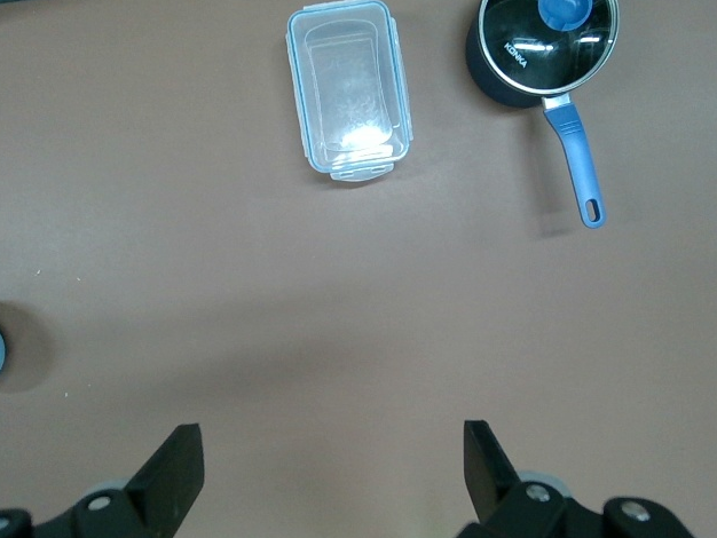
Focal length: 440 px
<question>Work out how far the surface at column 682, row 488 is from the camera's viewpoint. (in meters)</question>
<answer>The camera is 0.673 m from the surface at column 682, row 488.</answer>
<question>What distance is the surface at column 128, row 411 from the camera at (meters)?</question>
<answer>The camera is 0.671 m from the surface at column 128, row 411.</answer>
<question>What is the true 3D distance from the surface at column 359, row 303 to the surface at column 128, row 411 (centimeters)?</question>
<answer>It's about 38.6 cm.</answer>
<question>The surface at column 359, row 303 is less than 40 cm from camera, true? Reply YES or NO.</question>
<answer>NO</answer>
